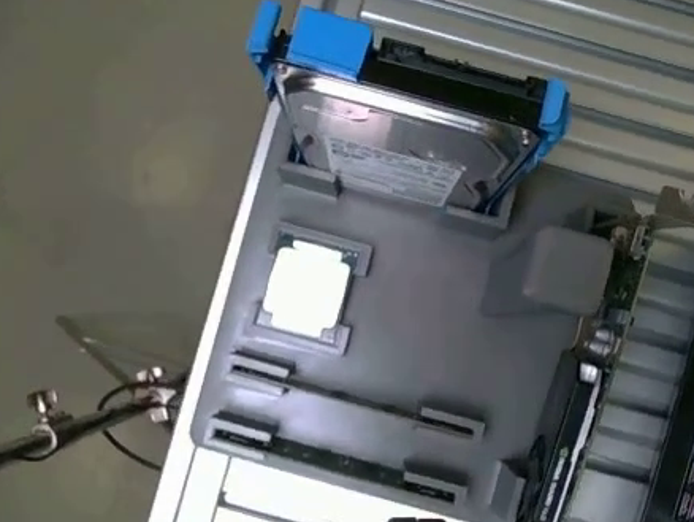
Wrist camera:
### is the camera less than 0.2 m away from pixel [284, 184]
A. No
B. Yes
A.

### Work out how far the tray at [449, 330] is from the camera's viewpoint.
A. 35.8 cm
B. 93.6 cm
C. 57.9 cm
A.

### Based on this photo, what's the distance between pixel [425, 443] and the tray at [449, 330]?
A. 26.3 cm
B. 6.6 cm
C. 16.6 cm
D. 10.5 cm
B.

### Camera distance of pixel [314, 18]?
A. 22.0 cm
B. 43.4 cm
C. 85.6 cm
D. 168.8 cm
A.

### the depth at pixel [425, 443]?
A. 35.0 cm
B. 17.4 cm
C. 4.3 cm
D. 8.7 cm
A.

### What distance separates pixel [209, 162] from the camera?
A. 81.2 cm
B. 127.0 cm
B.

